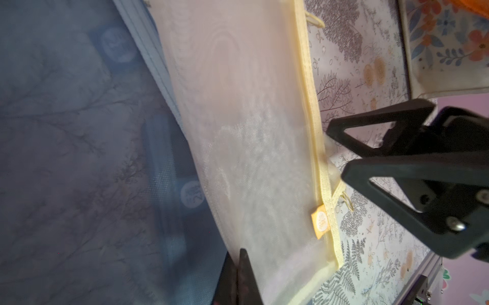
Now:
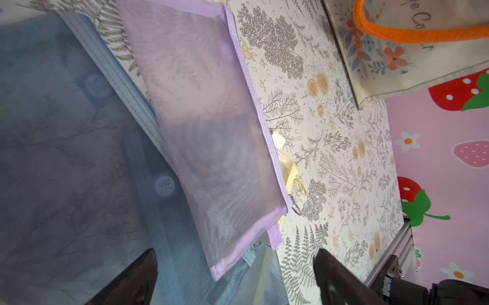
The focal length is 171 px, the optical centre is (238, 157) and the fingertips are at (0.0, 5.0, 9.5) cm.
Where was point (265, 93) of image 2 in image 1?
[317, 76]
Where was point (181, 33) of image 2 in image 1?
out of view
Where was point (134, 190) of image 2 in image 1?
[154, 192]
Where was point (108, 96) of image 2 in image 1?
[131, 62]
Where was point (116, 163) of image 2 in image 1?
[133, 153]
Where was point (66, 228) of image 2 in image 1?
[64, 236]
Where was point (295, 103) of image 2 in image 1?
[348, 93]
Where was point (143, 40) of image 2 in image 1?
out of view
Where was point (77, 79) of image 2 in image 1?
[91, 30]
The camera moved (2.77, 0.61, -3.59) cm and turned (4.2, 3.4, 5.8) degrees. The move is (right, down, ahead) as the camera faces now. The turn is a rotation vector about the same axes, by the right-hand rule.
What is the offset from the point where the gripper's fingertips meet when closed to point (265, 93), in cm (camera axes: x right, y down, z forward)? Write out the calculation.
Match in image 1: (317, 76)
Lens distortion: small
With the camera's turn undone = (317, 76) rotated by (-4.2, -3.4, -5.8) degrees = (295, 86)
Disparity in x = 295 - 265 = 30 px
Pixels from centre = 295 - 238 = 57 px
Depth = (focal length * move right - pixels from centre * move ahead) / disparity = (171 * 2.77 - 57 * (-3.59)) / 30 = (473.67 - (-204.63)) / 30 = 678.3 / 30 = 22.6 cm
Right of the camera ~ 3.5 cm
Down from the camera ~ -8.0 cm
Offset = (right, down, depth) - fingertips = (3.5, -8.0, 22.6) - (0.0, 5.0, 9.5) = (3.5, -13.0, 13.1) cm
Would the fingertips close on that exact spot? no
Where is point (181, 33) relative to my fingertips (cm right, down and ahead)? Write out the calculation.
Match in image 1: out of view, so can't triangulate
Depth by eye ~ 16.0 cm
Right of the camera ~ -5.4 cm
Down from the camera ~ -10.9 cm
Offset = (right, down, depth) - fingertips = (-5.4, -10.9, 16.0) - (0.0, 5.0, 9.5) = (-5.4, -15.9, 6.5) cm
Would the fingertips close on that exact spot? no
